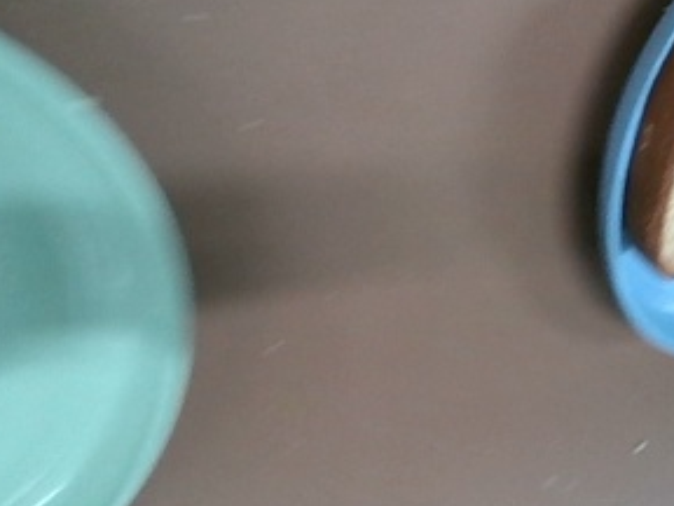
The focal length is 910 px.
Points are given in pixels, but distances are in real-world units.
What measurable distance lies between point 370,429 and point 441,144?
0.377 ft

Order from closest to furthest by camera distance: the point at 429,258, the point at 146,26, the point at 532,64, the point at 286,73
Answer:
the point at 146,26
the point at 286,73
the point at 532,64
the point at 429,258

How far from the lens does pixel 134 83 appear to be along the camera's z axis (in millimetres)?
241

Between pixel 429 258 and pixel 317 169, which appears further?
pixel 429 258

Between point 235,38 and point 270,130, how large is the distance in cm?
2.9

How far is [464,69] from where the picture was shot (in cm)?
28.1

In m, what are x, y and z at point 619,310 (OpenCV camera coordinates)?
(0.120, 0.024, 0.373)

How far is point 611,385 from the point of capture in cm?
39.6

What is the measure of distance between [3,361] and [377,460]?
5.90 inches

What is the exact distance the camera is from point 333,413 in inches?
12.97

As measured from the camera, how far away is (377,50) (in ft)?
0.871

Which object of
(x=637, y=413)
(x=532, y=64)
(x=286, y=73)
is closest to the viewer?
(x=286, y=73)

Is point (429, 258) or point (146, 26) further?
point (429, 258)

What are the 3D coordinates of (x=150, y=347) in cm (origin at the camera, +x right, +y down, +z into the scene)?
(-5.0, 2.6, 25.9)

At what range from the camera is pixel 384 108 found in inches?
10.87

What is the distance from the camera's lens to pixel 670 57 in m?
0.282

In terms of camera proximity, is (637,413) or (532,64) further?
(637,413)

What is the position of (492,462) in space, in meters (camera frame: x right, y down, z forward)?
(0.067, 0.089, 0.385)

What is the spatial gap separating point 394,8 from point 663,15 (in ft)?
0.353

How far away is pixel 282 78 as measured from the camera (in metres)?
0.257

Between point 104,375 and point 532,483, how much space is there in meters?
0.219

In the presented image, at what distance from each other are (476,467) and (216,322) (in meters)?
0.149

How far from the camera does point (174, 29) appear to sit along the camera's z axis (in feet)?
0.782
